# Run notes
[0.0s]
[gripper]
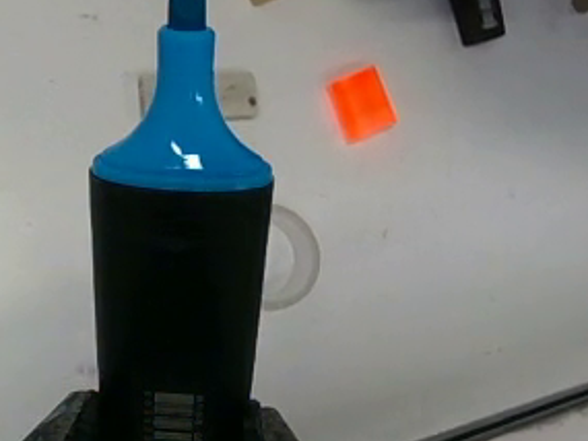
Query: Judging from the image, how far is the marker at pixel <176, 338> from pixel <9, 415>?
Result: 258 mm
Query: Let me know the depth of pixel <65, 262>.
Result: 361 mm
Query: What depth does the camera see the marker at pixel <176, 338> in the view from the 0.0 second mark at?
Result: 124 mm
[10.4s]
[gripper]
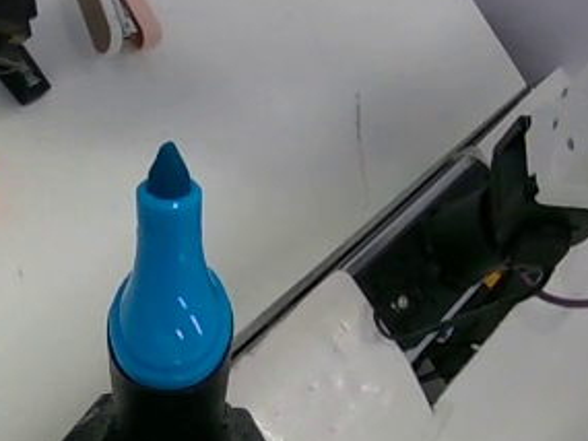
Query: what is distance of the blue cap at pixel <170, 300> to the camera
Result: 101 mm
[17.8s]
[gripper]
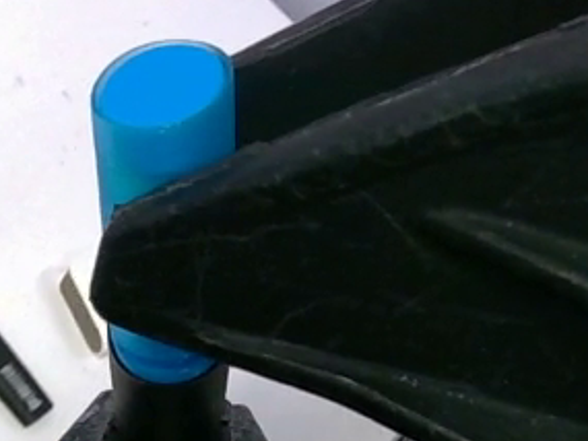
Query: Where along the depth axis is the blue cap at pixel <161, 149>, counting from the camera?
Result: 87 mm
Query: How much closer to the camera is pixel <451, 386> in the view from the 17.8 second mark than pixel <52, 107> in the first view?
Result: 272 mm
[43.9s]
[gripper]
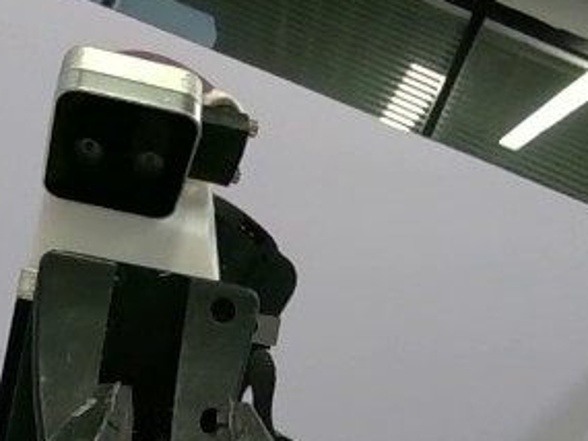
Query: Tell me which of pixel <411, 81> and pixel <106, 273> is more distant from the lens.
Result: pixel <411, 81>
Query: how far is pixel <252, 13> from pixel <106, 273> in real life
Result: 3144 mm
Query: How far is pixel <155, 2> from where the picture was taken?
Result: 3238 mm
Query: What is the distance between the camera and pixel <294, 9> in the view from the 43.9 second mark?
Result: 3255 mm
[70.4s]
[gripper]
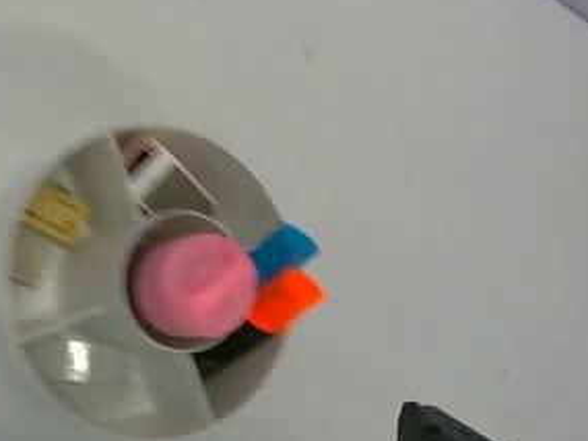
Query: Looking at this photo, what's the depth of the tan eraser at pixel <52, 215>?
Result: 390 mm
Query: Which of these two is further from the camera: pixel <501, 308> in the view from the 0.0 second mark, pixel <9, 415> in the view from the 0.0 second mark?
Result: pixel <501, 308> in the view from the 0.0 second mark
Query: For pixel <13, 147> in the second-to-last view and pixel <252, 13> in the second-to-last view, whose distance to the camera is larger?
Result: pixel <252, 13> in the second-to-last view
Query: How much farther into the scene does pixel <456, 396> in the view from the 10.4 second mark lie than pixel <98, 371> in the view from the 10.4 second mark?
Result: 173 mm
